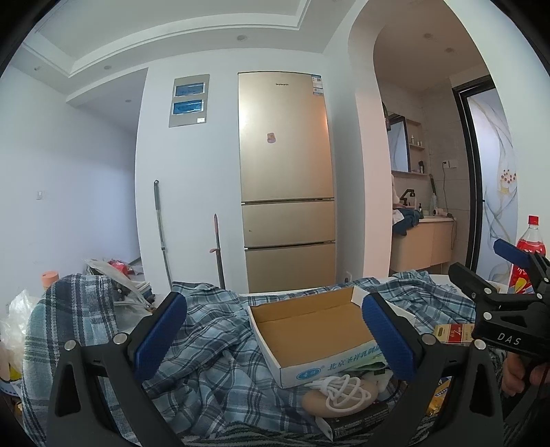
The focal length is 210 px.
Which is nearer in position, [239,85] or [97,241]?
[239,85]

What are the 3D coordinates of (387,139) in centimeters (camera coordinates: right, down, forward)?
(79.4, -65.2, 123.9)

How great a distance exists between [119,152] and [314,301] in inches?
147.25

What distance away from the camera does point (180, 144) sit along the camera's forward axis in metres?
1.480

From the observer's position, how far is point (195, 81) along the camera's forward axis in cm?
140.0

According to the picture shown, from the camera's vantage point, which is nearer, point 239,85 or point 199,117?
point 239,85

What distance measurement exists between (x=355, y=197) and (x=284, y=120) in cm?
71.9

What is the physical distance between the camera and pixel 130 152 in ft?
9.541

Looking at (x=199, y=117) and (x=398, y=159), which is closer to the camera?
(x=199, y=117)

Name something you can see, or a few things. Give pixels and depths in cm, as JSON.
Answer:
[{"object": "cardboard box", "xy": [309, 330], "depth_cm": 34.5}]

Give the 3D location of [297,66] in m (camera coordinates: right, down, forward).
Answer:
(0.213, -1.533, 1.504)

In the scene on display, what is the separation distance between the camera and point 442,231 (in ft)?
4.522

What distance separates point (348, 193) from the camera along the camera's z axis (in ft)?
4.961

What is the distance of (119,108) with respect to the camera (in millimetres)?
1947

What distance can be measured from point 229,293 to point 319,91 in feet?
4.030

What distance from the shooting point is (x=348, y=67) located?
1.151m

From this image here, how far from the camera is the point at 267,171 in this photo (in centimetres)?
110.3

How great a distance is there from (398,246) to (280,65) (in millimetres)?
1835
